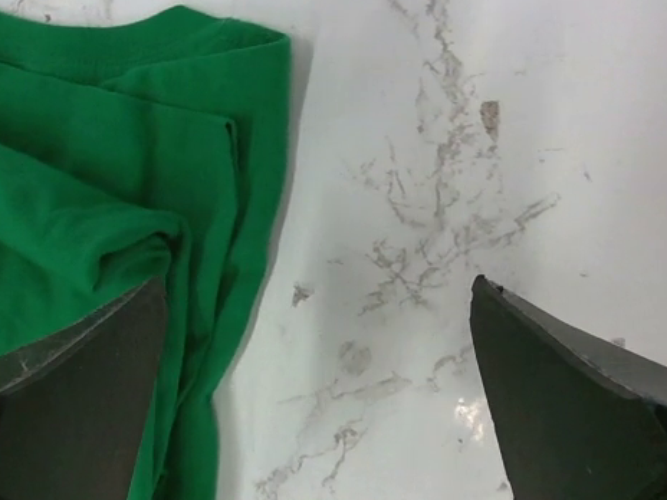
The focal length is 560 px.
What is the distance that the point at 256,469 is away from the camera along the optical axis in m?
0.226

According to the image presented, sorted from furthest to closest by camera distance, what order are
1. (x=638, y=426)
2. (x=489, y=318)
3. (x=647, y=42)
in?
(x=647, y=42) > (x=489, y=318) > (x=638, y=426)

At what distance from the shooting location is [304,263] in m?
0.224

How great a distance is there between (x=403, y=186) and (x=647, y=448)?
0.156 m

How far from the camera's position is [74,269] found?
17.5 cm

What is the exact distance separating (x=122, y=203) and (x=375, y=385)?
4.64 inches

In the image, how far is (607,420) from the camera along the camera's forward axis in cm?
8.1

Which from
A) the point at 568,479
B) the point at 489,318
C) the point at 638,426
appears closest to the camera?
the point at 638,426

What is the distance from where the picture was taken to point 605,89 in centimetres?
20.8

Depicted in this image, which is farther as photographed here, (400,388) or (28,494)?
(400,388)

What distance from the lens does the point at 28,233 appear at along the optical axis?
181 millimetres

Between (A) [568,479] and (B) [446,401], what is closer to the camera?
(A) [568,479]

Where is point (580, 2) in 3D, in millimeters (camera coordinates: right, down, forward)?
(94, -95, 210)

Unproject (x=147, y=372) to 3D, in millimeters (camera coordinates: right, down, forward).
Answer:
(-45, 30, 136)

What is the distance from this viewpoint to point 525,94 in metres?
0.212

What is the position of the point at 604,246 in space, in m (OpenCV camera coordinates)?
(0.100, -0.001, 0.208)

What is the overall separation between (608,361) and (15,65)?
0.823ft

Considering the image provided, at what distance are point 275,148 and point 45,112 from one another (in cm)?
9.6

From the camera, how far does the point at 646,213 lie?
0.677 ft

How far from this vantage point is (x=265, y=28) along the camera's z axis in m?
0.220

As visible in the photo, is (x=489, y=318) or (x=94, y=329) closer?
(x=94, y=329)

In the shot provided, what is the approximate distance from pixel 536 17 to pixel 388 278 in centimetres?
11.5

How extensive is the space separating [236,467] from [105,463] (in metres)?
0.125
